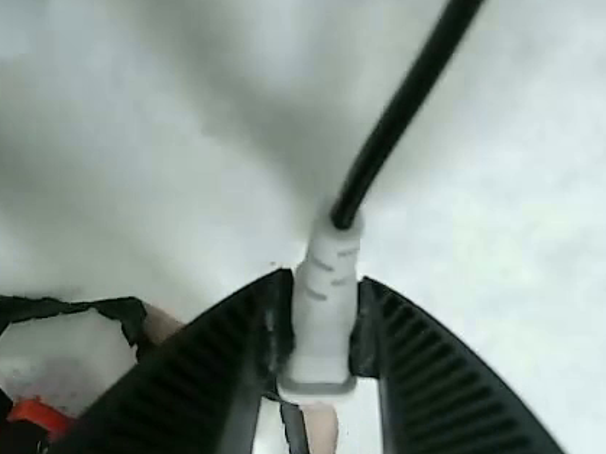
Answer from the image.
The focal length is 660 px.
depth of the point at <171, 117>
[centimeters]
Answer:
12.9 centimeters
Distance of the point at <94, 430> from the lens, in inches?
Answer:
3.6 inches
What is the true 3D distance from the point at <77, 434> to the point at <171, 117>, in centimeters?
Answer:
6.2 centimeters
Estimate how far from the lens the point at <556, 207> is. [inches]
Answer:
4.5 inches
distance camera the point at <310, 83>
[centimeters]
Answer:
11.2 centimeters
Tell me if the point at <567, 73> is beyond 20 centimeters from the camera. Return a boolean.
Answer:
false
